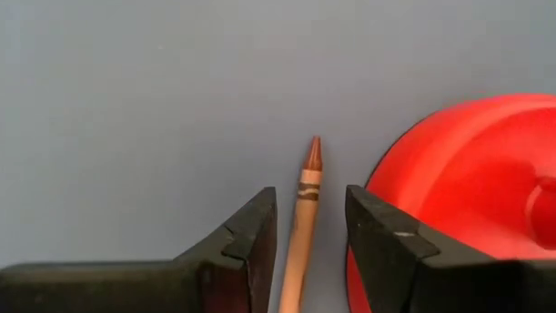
Q1. distance camera the spot at pixel column 470, row 65
Use cm.
A1. 14

Q2. Tell me the depth offset from the spot at pixel column 429, row 257 to the spot at pixel column 379, row 195. Use cm.
A2. 6

Q3. Can you measure the spot at pixel column 190, row 166 to the spot at pixel column 139, row 153? Use cm.
A3. 2

Q4. what is distance of the spot at pixel column 20, row 123 to the camera
Use cm.
A4. 11

